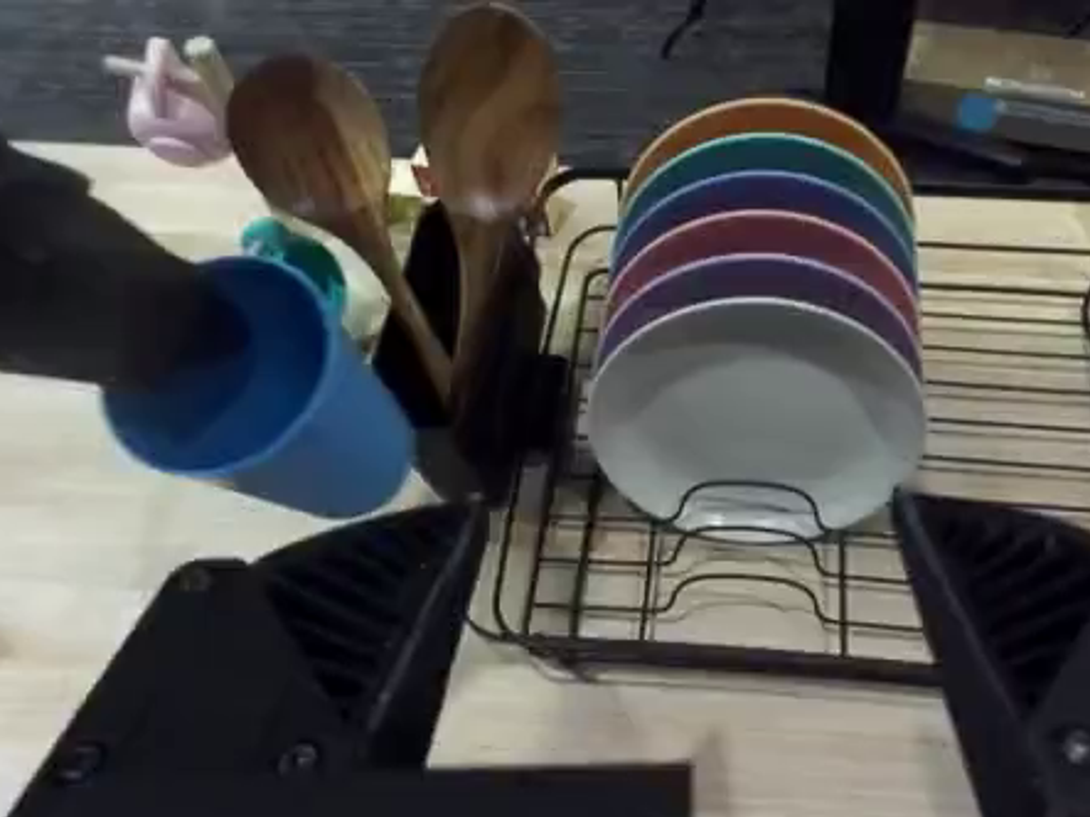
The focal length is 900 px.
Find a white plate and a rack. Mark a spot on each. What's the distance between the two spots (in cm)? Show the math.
White plate: pixel (756, 392), depth: about 46.9 cm
Rack: pixel (1086, 444), depth: about 56.3 cm
Difference in the image plane: about 21.6 cm
Depth difference = 56.3 - 46.9 = 9.4 cm
Distance = sqrt(difference in the image plane^2 + depth difference^2) = sqrt(21.6^2 + 9.4^2) = 23.6 cm
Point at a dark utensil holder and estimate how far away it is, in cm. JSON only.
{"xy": [473, 451], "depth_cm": 45.7}
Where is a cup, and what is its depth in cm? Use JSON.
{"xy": [308, 451], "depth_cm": 28.5}
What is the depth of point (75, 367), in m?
0.24
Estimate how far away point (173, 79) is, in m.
0.47
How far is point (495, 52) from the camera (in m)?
0.42
